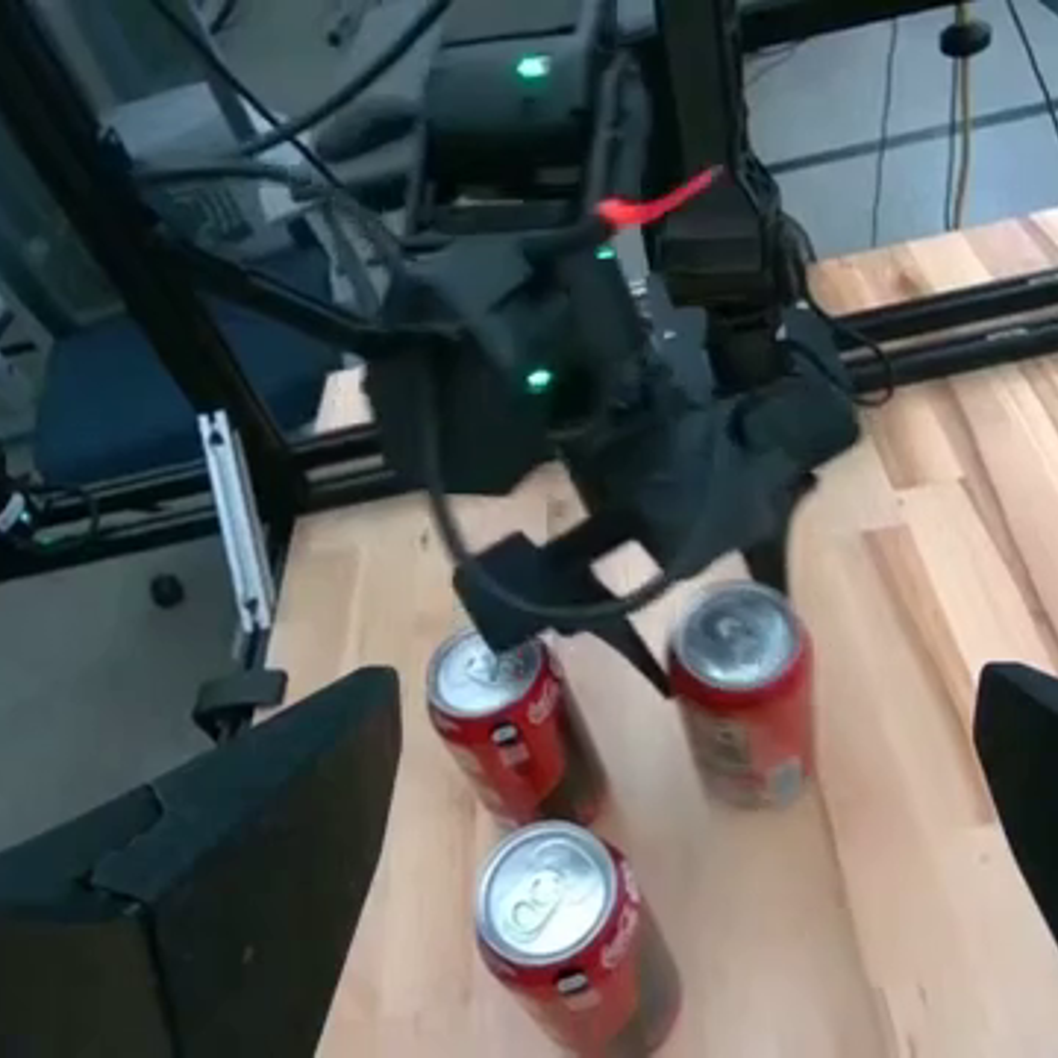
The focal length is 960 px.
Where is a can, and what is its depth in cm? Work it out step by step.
Position in the image: (504, 706)
Endpoints: (457, 758), (574, 704)
Size in pixels = sqrt((574 - 457)**2 + (758 - 704)**2) = 129 px
True size ~ 6.0 cm
Distance from the camera = focal length * true size / size in pixels = 960 * 6.0 / 129 = 44.7 cm
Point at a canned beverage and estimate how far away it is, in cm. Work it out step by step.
Position in the image: (574, 950)
Endpoints: (500, 980), (647, 913)
Size in pixels = sqrt((647 - 500)**2 + (980 - 913)**2) = 162 px
True size ~ 5.8 cm
Distance from the camera = focal length * true size / size in pixels = 960 * 5.8 / 162 = 34.4 cm
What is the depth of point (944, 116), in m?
2.697
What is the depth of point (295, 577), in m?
0.685
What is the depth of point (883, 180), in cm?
253.1
